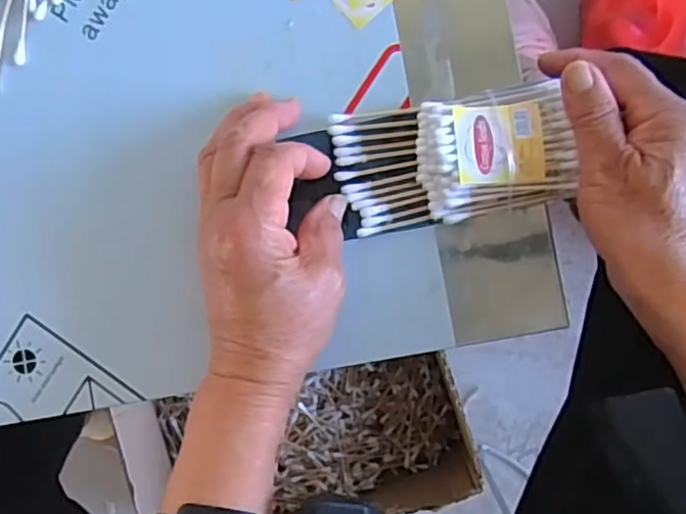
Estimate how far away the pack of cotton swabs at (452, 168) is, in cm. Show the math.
Endpoints: (333, 177), (574, 136)
True span ≈ 12.3 cm
Apparent span = √((574 − 333)² + (177 − 136)²) = 244 px
Focal length ≈ 670 px
Depth = focal length × true span ÷ apparent span = 670 × 12.3 ÷ 244 = 33.8 cm
